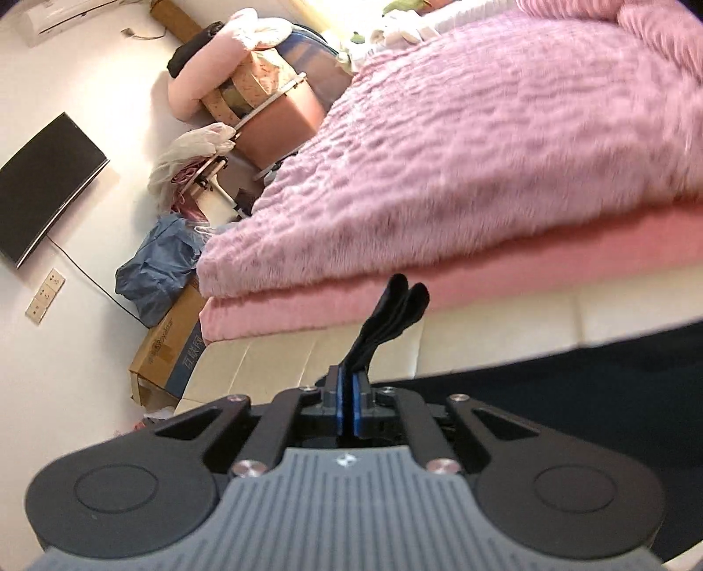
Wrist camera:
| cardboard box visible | Yes |
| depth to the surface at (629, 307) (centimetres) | 25.8 |
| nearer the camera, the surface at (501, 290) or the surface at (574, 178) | surface at (574, 178) |
